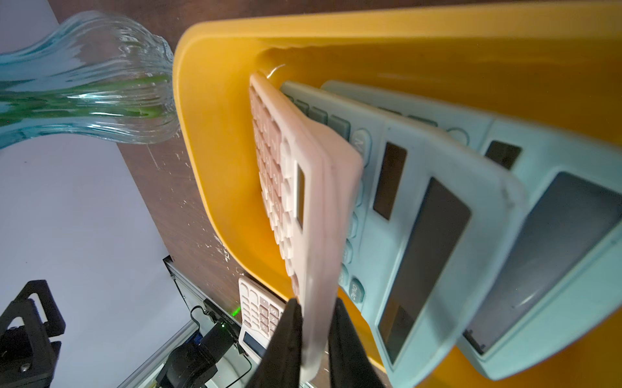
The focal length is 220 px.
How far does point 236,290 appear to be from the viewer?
0.425 meters

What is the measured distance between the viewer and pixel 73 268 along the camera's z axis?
0.514 m

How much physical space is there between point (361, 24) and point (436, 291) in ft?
0.277

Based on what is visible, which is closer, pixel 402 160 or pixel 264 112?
pixel 402 160

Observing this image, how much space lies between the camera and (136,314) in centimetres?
65.3

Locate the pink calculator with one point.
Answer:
(319,202)

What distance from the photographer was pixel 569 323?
0.263 ft

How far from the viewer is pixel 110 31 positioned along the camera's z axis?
0.181 metres

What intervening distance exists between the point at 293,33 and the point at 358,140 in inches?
1.80

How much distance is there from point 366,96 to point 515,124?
0.063m

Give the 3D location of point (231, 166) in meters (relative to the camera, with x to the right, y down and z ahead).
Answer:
(-0.063, -0.017, 0.171)

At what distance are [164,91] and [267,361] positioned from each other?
24.7cm

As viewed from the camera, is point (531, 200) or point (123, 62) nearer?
point (531, 200)

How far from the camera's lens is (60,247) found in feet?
1.601

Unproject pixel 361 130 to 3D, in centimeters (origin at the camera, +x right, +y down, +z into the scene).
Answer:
(2.1, -2.4, 9.4)

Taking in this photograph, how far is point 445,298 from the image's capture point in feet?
0.239

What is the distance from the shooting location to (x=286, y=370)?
0.194 ft

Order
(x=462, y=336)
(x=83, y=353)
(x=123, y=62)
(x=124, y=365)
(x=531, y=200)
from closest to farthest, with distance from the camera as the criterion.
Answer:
(x=531, y=200)
(x=462, y=336)
(x=123, y=62)
(x=83, y=353)
(x=124, y=365)
